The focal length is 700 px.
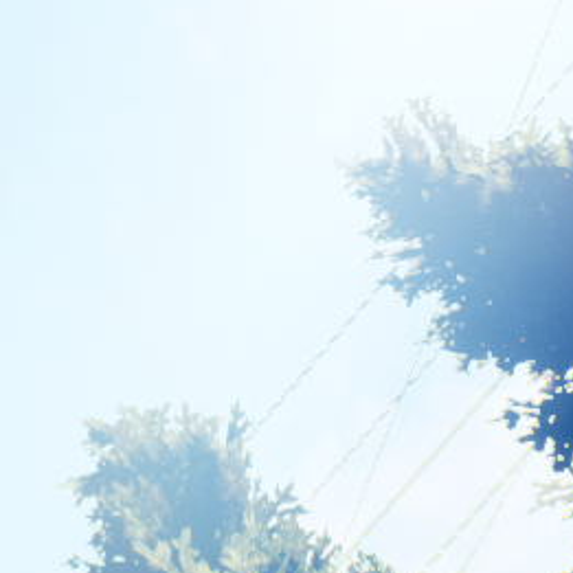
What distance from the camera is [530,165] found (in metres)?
7.43

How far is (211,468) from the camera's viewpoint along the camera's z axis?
29.8 feet

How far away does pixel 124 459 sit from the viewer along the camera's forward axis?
387 inches

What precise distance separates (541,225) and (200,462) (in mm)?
4910

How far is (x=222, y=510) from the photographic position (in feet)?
30.9

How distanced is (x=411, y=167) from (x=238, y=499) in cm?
485

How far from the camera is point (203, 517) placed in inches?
368

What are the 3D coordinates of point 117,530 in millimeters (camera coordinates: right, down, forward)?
(-2062, 2869, 8772)

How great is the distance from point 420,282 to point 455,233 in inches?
36.7

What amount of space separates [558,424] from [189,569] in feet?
13.0

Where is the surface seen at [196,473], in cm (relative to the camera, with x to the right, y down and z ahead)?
(-114, 224, 895)

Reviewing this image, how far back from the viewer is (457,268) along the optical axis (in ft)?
27.8

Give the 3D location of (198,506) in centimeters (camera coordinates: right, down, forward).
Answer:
(-112, 266, 907)

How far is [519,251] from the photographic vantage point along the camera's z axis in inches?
293

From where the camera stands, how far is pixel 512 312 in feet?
23.7

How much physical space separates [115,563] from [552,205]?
621 centimetres

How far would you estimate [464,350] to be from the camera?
791cm
